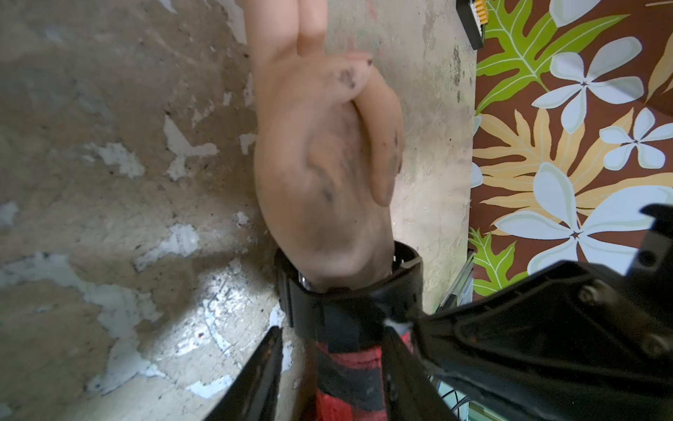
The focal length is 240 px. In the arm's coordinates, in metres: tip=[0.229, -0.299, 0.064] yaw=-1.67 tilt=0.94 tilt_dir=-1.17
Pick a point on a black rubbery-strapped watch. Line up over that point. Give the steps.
Black rubbery-strapped watch: pixel (340, 318)
Where the gripper would land: (288, 317)
Gap right in the image ≈ 0.005 m
Gap up in the image ≈ 0.007 m
Image right, in the arm's axes = (cos(yaw), sin(yaw)) = (cos(-1.67), sin(-1.67)) = (-0.099, -0.995)
Image up, in the arm's axes = (-sin(yaw), cos(yaw)) = (0.995, -0.099)
Move = gap right × image right + gap up × image up = 0.005 × (-0.099, -0.995) + 0.007 × (0.995, -0.099) = (0.006, -0.006) m
Target = tip + move = (0.229, -0.299) + (0.006, -0.006) = (0.235, -0.305) m
Distance to move = √(0.006² + (-0.006)²) = 0.008 m
Lined up before the move (within 0.02 m)? 0.008 < 0.02, so yes
